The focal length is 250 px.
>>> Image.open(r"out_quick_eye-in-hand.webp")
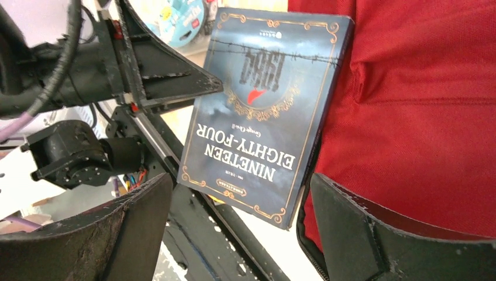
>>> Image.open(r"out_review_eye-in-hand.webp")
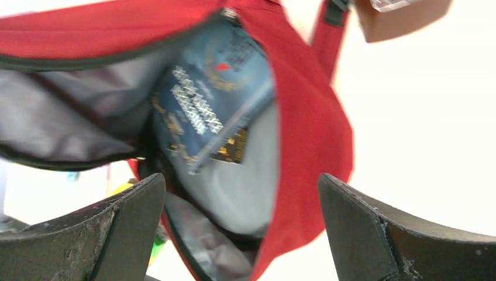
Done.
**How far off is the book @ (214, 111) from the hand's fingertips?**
19.4 cm.

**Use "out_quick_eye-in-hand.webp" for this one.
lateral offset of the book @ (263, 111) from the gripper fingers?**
Right: 2.0 cm.

